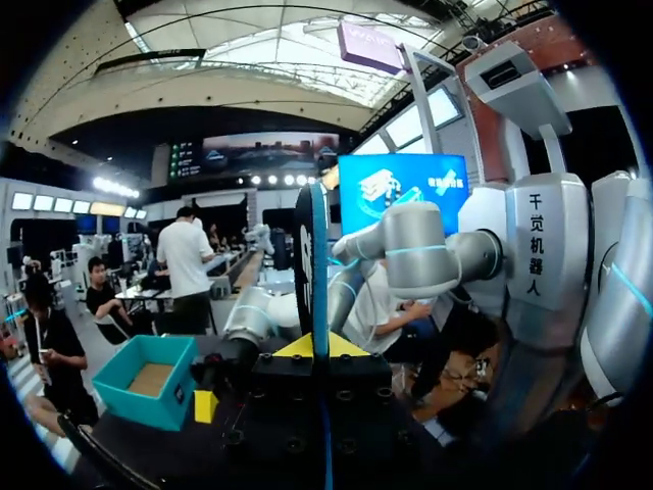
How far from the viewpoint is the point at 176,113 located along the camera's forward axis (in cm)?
369.2

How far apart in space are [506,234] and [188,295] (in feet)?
6.386

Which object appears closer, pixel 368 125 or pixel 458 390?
pixel 458 390

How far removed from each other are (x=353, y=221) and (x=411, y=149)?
2362 mm

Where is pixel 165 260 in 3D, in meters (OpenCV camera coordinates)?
(-1.377, 0.094, 1.506)

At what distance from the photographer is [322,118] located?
521.6 cm

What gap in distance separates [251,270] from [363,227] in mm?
2947

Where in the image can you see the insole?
[314, 255]

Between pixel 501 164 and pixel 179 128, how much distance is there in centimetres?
653.7

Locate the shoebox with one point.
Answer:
(121, 398)

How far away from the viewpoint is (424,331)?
1.200m

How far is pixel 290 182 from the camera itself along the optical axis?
5843 millimetres

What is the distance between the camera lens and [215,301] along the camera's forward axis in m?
2.269

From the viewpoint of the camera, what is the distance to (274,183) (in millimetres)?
5746

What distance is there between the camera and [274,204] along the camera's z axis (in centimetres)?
584.2

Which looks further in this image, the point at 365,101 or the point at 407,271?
the point at 365,101

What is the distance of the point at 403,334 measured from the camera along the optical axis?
47.19 inches

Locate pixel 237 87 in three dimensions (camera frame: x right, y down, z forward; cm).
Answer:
(-207.8, -387.4, 374.9)

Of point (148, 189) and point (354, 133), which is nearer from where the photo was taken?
point (148, 189)
